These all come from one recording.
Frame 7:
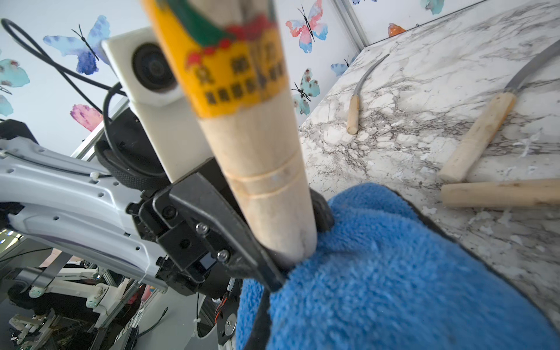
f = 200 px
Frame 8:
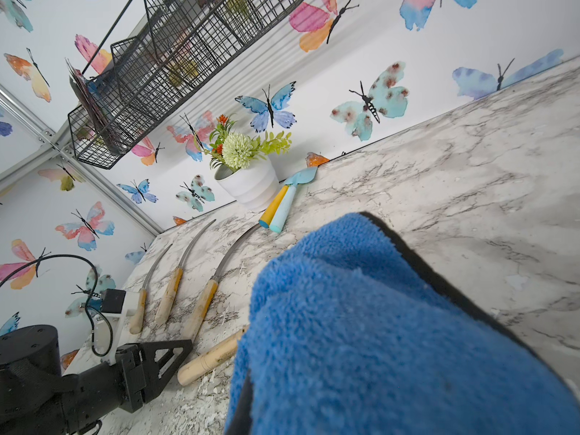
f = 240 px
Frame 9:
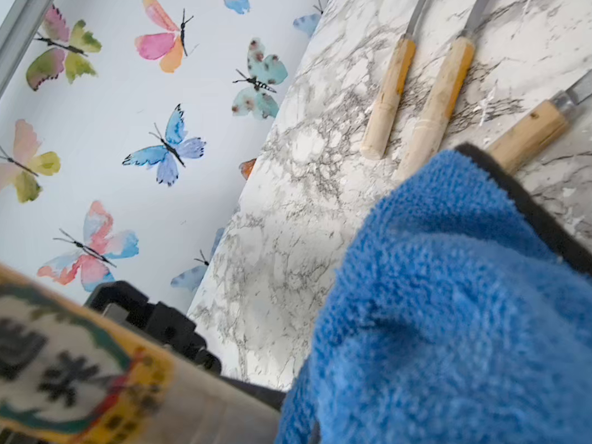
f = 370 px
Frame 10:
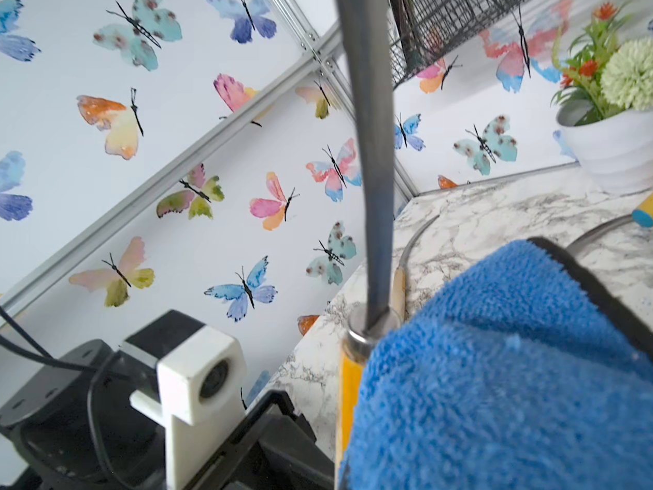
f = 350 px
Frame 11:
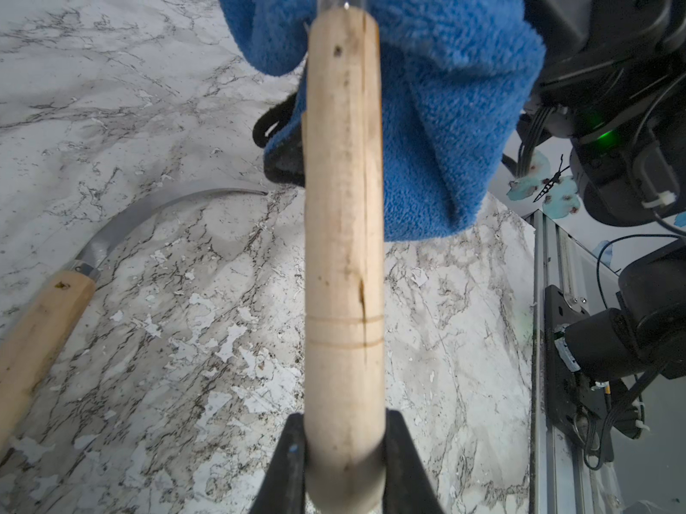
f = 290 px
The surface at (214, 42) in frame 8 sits forty-four centimetres from the camera.
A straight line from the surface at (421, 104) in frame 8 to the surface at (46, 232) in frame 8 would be ninety-seven centimetres long.
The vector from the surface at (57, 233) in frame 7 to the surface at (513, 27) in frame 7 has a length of seventy-two centimetres.
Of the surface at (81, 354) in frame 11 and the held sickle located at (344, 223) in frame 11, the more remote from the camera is the surface at (81, 354) in frame 11.
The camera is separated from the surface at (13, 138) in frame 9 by sixty-four centimetres.
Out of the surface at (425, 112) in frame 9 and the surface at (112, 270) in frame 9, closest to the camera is the surface at (425, 112) in frame 9.
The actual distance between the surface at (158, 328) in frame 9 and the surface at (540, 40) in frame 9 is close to twenty-nine centimetres.
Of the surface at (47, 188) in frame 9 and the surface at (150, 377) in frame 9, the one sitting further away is the surface at (47, 188) in frame 9.
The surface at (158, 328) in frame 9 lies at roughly seventeen centimetres from the camera.
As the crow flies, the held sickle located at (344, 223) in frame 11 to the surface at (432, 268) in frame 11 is twenty-nine centimetres.
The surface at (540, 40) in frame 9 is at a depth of twenty-four centimetres.
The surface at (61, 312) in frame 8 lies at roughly sixty-two centimetres from the camera.
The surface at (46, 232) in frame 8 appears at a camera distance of sixty-three centimetres.
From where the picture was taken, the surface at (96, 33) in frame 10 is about sixty-seven centimetres away.
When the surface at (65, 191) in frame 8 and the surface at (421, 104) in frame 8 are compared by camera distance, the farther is the surface at (65, 191) in frame 8.
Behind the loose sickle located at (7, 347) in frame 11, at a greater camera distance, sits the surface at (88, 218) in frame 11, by seven centimetres.
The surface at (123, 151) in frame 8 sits fifty centimetres from the camera.
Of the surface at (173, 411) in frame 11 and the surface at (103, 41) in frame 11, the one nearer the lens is the surface at (173, 411) in frame 11.
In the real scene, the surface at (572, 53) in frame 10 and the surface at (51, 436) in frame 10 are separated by fifty-eight centimetres, point to point.
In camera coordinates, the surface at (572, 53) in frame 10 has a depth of thirty-nine centimetres.
